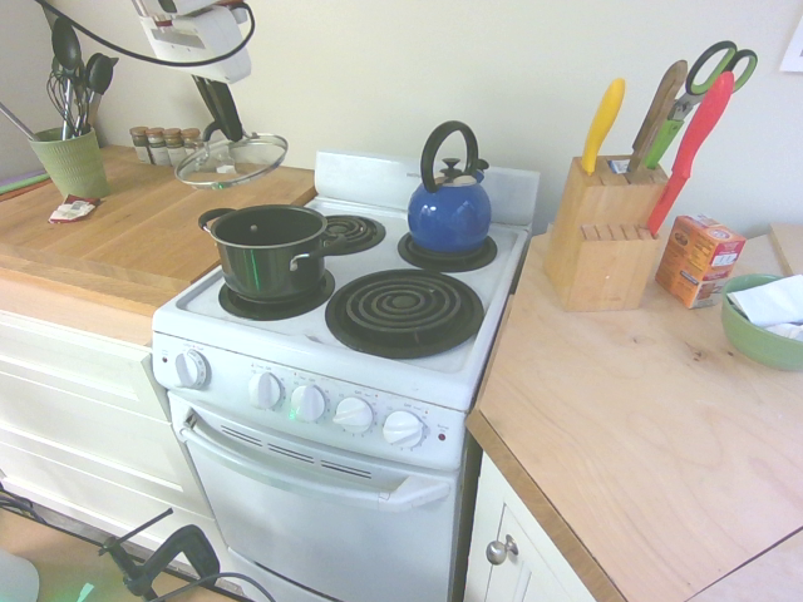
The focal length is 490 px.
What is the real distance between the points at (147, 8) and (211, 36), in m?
0.087
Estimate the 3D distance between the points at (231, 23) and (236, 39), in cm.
1.7
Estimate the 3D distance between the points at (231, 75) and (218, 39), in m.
0.038
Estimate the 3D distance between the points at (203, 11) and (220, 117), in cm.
15.5
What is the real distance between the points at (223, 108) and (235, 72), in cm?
10.2
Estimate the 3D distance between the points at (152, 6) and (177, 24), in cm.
3.1
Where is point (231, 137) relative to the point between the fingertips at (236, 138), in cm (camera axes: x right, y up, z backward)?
-0.2, -0.3, 1.5
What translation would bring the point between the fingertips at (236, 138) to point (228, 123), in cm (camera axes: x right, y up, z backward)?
-0.1, 1.1, 2.9
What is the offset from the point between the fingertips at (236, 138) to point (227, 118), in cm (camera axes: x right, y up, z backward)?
-0.1, 1.6, 3.4
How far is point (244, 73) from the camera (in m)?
0.584
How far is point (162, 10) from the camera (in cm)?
54.9
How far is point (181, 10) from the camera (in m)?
0.527
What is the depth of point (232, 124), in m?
0.689
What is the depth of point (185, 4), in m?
0.526
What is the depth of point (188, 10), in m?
0.530
